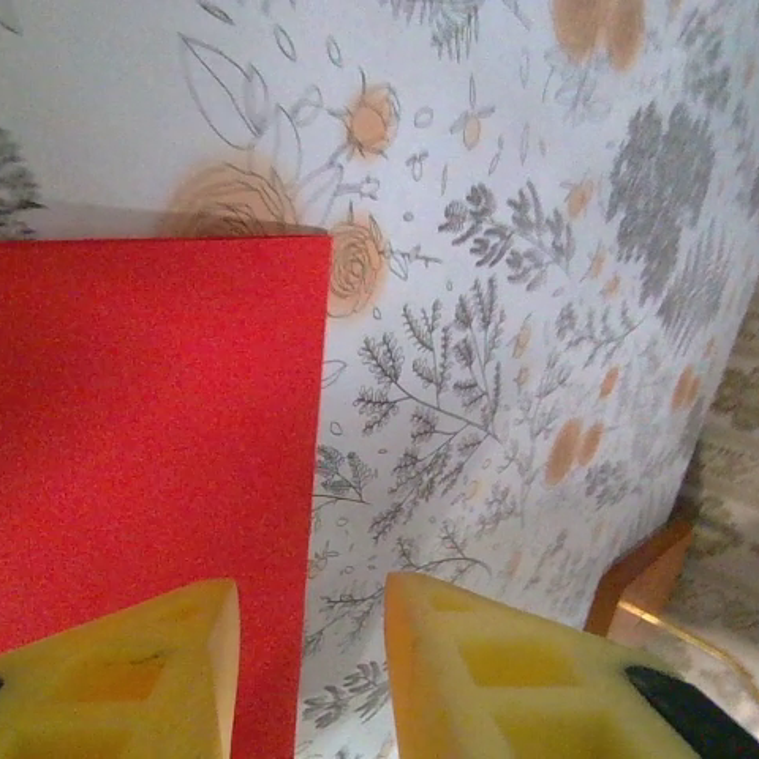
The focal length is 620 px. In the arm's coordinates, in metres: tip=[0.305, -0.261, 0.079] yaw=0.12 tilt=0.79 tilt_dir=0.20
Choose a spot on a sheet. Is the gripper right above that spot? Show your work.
Sheet: pixel (122, 475)
Where the gripper would land: (116, 470)
Error right in the picture ≈ 0.002 m
Error up in the picture ≈ -0.002 m
Picture right, in the arm's axes = (cos(yaw), sin(yaw)) = (cos(0.12), sin(0.12)) = (0.993, 0.120)
Picture up, in the arm's axes = (-sin(yaw), cos(yaw)) = (-0.120, 0.993)
Move = error right × picture right + error up × picture up = 0.002 × (0.993, 0.120) + (-0.002) × (-0.120, 0.993) = (0.002, -0.002) m
Goal = tip + move = (0.305, -0.261) + (0.002, -0.002) = (0.307, -0.263) m
Length of the move = √(0.002² + (-0.002)²) = 0.003 m
Lined up (within 0.02 m)? 0.003 < 0.02, so yes
